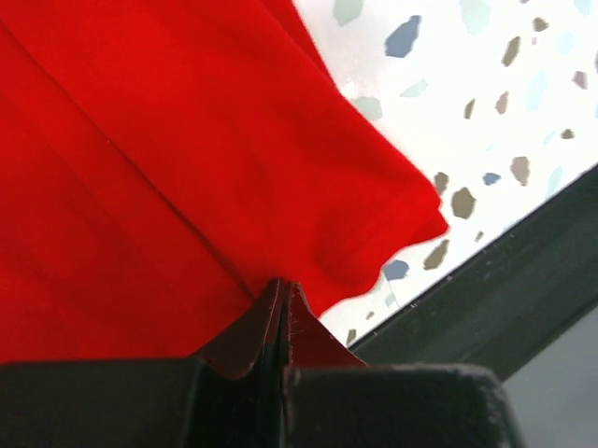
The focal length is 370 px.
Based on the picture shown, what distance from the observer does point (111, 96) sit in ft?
0.37

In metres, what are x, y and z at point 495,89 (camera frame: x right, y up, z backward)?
(0.091, 0.066, -0.172)

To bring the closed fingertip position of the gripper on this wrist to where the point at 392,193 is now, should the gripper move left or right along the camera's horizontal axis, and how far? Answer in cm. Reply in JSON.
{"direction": "right", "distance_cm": 4.5}

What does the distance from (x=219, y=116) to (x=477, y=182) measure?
136 mm

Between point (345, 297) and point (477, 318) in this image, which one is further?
point (477, 318)

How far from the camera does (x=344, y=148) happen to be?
14.1 cm

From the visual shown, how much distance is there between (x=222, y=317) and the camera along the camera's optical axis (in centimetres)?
14.9

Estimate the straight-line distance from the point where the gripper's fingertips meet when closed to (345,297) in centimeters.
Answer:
3.4

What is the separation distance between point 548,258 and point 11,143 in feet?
0.90

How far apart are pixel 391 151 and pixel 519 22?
0.09 metres

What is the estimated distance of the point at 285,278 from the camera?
152mm

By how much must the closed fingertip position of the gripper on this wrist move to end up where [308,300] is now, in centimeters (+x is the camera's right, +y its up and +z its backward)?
(1.0, -0.8, -1.2)

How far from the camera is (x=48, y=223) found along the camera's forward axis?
119mm

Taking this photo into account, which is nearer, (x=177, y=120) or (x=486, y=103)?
(x=177, y=120)

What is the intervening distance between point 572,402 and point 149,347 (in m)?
0.36

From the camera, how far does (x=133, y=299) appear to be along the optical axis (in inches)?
5.31

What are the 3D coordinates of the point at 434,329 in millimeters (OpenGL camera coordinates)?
(75, -60, -210)

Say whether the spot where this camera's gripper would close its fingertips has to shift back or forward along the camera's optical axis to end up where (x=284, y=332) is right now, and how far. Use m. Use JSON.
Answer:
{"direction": "back", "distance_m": 0.057}

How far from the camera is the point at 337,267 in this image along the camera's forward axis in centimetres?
15.6

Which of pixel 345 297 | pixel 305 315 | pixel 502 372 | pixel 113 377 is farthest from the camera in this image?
pixel 502 372

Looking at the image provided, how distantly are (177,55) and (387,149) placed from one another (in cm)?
8.2

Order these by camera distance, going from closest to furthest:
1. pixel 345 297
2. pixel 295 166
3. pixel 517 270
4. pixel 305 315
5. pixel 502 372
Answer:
pixel 305 315, pixel 295 166, pixel 345 297, pixel 517 270, pixel 502 372

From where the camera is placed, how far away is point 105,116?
11.4 cm

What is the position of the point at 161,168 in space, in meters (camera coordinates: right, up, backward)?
(-0.049, 0.020, -0.124)

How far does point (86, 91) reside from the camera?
0.11 m

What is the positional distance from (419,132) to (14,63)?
14.8 cm

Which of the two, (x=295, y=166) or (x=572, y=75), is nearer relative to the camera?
(x=295, y=166)
